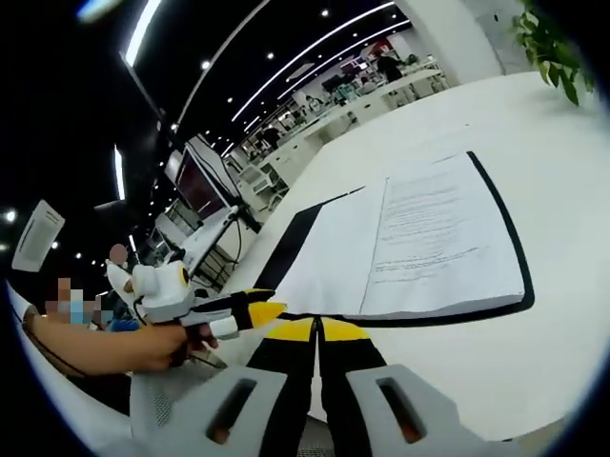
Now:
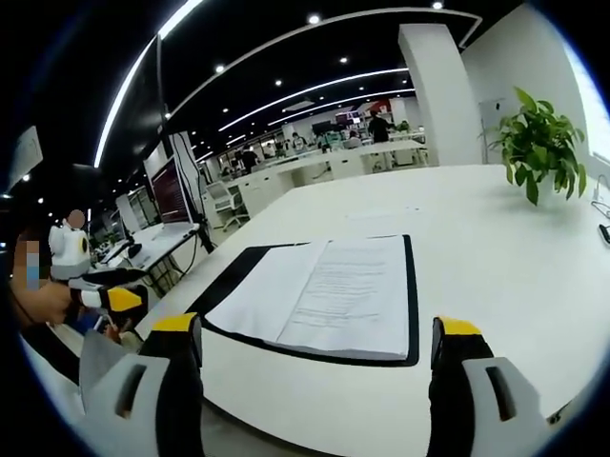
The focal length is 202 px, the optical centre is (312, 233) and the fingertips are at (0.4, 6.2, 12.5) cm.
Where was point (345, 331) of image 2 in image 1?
[445, 279]
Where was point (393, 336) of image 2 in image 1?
[504, 272]
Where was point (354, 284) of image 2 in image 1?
[434, 217]
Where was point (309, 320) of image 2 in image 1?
[394, 275]
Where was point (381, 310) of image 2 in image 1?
[480, 242]
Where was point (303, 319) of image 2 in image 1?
[387, 276]
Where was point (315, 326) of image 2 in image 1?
[403, 281]
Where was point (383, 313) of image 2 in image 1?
[483, 245]
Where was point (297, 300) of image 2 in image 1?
[373, 254]
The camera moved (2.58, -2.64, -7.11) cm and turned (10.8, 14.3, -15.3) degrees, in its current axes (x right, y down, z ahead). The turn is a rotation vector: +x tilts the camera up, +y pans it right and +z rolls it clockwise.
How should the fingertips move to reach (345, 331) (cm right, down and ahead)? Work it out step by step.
Same point in image 1: (445, 279)
Lens distortion: too large to triangulate
Estimated depth ≈ 25.3 cm
Right of the camera ≈ 4.5 cm
Down from the camera ≈ 13.5 cm
Offset = (right, down, depth) − fingertips = (4.5, 13.5, 25.3) − (0.4, 6.2, 12.5) = (4.1, 7.3, 12.8) cm
Is that point where the fingertips would close? no
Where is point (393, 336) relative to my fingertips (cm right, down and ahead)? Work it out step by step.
Same point in image 1: (504, 272)
Lens distortion: too large to triangulate
Estimated depth ≈ 22.1 cm
Right of the camera ≈ 10.4 cm
Down from the camera ≈ 13.2 cm
Offset = (right, down, depth) − fingertips = (10.4, 13.2, 22.1) − (0.4, 6.2, 12.5) = (10.0, 7.0, 9.6) cm
Is that point where the fingertips would close? no
